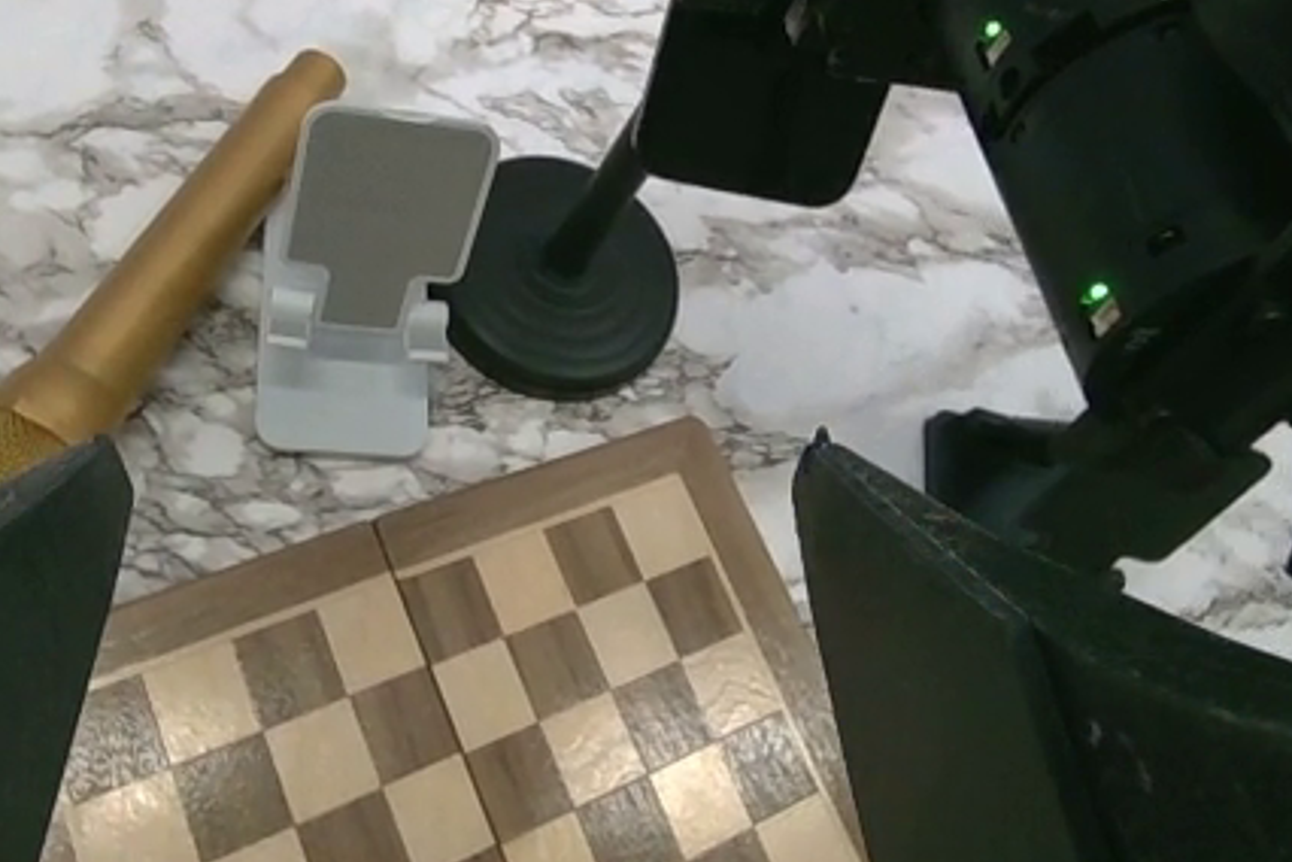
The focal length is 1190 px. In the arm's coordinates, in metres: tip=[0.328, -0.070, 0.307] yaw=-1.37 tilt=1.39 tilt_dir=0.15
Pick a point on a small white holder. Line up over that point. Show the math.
Small white holder: at (374, 223)
Spot straight below the gripper: (242, 782)
Error right in the picture ≈ 0.020 m
Error up in the picture ≈ 0.173 m
Picture right, in the arm's axes = (cos(yaw), sin(yaw)) = (cos(-1.37), sin(-1.37)) = (0.199, -0.980)
Picture up, in the arm's axes = (-sin(yaw), cos(yaw)) = (0.980, 0.199)
Move = error right · picture right + error up · picture up = 0.020 · (0.199, -0.980) + 0.173 · (0.980, 0.199) = (0.174, 0.015) m
Target = tip + move = (0.328, -0.070) + (0.174, 0.015) = (0.502, -0.055) m
Length of the move = √(0.174² + 0.015²) = 0.175 m
Lined up already (within 0.02 m)? 0.175 ≥ 0.02, so no
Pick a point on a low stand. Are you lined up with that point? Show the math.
Low stand: at (565, 295)
Spot straight below the gripper: (242, 782)
Error right in the picture ≈ 0.112 m
Error up in the picture ≈ 0.197 m
Picture right, in the arm's axes = (cos(yaw), sin(yaw)) = (cos(-1.37), sin(-1.37)) = (0.199, -0.980)
Picture up, in the arm's axes = (-sin(yaw), cos(yaw)) = (0.980, 0.199)
Move = error right · picture right + error up · picture up = 0.112 · (0.199, -0.980) + 0.197 · (0.980, 0.199) = (0.215, -0.071) m
Target = tip + move = (0.328, -0.070) + (0.215, -0.071) = (0.543, -0.141) m
Length of the move = √(0.215² + (-0.071)²) = 0.226 m
Lined up (within 0.02 m)? 0.226 ≥ 0.02, so no
